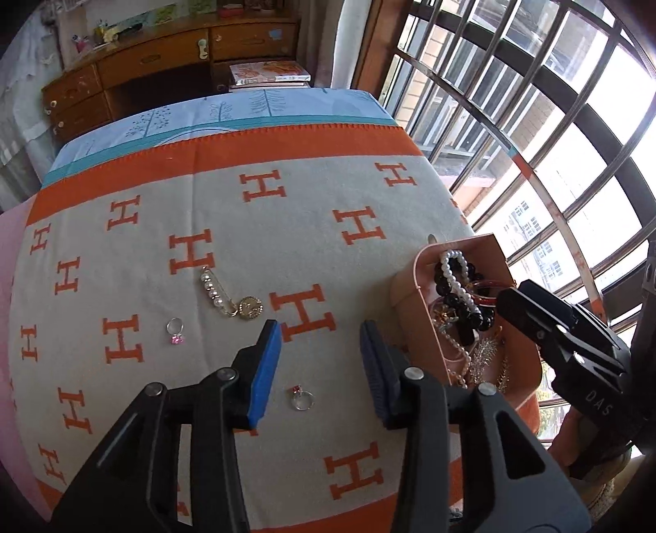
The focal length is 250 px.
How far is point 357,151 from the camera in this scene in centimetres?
32.6

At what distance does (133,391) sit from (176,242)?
15.0 cm

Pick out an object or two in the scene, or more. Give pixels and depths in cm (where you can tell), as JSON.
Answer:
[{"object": "blanket", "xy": [328, 254], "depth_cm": 24.1}, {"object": "red ring", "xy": [302, 399]}]

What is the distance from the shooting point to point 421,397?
0.203 ft

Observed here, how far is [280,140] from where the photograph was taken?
0.312 meters

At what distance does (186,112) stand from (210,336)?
365 mm

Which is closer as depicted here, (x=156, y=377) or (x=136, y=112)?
(x=156, y=377)

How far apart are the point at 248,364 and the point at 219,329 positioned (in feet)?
0.413

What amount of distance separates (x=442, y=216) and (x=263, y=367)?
28.9 cm

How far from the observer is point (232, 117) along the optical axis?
330 millimetres

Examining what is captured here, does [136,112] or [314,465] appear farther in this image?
[136,112]

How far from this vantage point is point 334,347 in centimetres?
20.0

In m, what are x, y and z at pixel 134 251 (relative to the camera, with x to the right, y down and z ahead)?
(-0.191, -0.006, 0.206)

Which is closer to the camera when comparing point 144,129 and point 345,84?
point 144,129

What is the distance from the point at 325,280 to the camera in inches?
8.96

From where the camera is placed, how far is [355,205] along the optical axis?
276 mm

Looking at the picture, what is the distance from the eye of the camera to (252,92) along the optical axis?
0.378 meters

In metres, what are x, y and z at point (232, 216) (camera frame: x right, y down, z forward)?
(-0.091, -0.042, 0.244)
